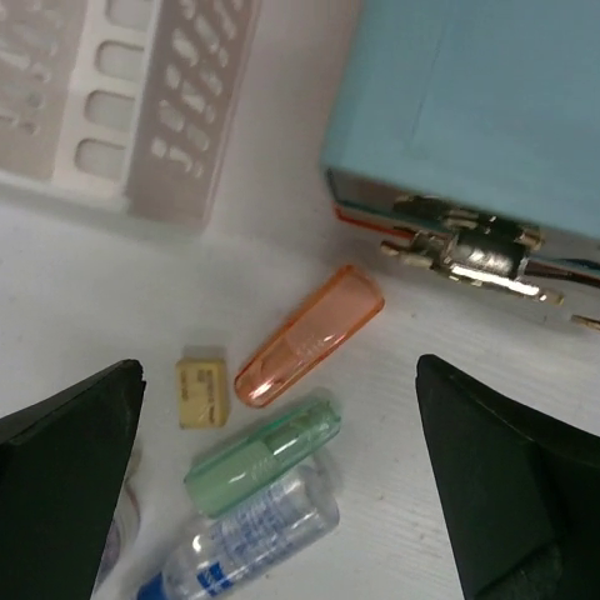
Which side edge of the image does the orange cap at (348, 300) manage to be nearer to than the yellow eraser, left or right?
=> Right.
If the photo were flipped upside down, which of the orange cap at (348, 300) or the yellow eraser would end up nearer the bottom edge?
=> The orange cap.
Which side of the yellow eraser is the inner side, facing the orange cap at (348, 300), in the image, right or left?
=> Right.
